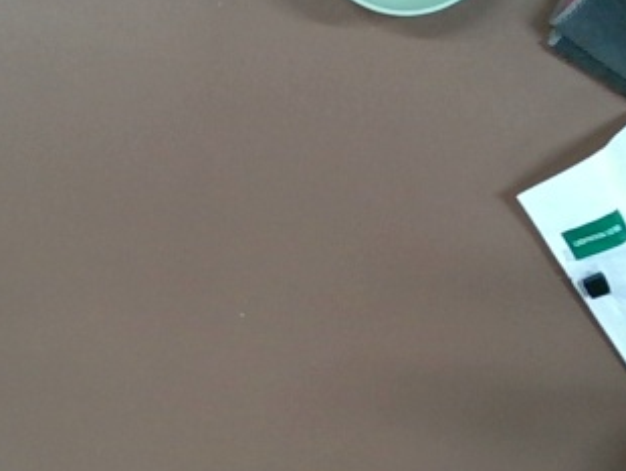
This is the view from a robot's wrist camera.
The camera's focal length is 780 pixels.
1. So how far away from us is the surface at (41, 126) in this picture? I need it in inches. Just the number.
20.9
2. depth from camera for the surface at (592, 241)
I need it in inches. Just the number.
21.5
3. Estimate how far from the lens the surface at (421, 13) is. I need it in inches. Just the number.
18.9
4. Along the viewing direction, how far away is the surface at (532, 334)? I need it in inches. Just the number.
22.4
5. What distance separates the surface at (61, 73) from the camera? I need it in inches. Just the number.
20.6
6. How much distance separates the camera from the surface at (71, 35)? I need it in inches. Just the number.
20.4
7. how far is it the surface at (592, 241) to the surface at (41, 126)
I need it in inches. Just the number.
15.3
